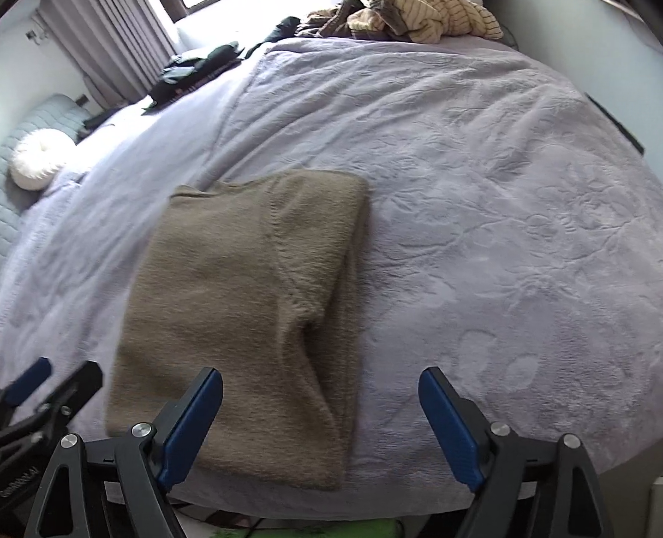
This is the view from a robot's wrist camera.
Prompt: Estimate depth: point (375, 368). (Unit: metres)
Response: That's 0.166 metres.

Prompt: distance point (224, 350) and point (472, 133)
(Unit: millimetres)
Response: Estimated: 363 millimetres.

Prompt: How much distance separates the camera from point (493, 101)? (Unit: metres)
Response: Approximately 0.329 metres.

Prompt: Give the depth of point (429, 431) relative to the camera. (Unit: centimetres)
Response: Roughly 13.5 centimetres.

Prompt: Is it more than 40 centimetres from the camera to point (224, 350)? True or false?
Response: False.

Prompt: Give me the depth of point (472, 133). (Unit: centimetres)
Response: Somewhere near 30.2 centimetres.

